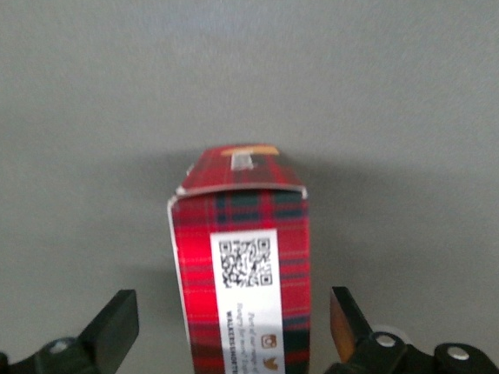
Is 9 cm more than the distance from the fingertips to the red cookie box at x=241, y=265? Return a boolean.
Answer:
True
